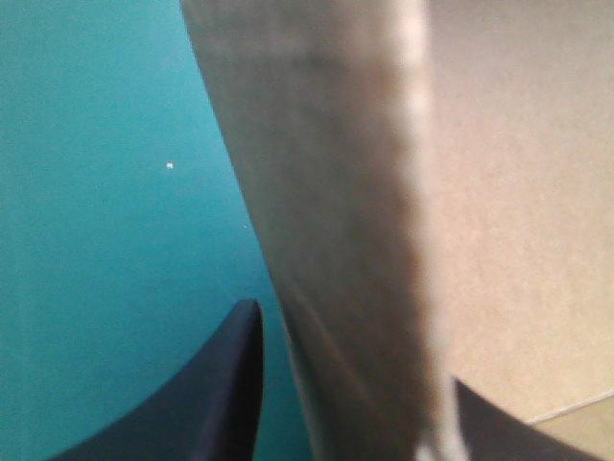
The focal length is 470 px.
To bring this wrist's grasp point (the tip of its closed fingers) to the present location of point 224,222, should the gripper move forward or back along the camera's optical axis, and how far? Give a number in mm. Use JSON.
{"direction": "forward", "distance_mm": 178}

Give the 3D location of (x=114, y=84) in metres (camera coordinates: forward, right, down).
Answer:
(0.314, -0.124, -0.080)

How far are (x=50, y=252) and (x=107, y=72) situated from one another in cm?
12.2

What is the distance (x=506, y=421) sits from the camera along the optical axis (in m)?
0.068

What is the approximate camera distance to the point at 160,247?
299 millimetres

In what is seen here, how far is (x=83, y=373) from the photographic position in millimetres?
295

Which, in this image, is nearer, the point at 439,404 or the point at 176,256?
the point at 439,404

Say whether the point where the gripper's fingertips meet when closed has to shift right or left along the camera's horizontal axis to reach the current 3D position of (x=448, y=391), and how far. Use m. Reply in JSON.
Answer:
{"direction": "right", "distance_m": 0.021}

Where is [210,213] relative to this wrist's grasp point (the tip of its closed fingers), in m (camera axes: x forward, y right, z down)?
(0.179, -0.060, -0.027)

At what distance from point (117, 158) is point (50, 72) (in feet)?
0.248

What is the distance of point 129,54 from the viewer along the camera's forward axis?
1.034 feet

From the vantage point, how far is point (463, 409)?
7.0 centimetres

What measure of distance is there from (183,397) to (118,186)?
255 millimetres

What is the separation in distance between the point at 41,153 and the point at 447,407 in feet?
1.032

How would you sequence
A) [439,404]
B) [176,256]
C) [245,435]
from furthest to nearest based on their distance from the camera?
[176,256]
[245,435]
[439,404]

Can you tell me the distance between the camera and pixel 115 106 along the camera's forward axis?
312 mm

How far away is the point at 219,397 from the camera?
7.5 cm

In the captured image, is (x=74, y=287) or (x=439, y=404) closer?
(x=439, y=404)

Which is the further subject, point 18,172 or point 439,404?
point 18,172

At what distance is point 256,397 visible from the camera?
0.348ft

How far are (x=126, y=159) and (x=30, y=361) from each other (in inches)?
5.46

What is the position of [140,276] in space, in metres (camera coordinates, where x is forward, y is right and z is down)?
(0.299, -0.102, 0.043)

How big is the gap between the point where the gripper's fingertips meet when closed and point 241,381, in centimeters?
3.6

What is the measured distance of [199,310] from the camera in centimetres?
29.4

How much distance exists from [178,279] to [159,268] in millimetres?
14

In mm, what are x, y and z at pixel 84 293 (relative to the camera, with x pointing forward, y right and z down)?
(300, -137, 54)

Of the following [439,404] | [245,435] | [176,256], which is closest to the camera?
[439,404]
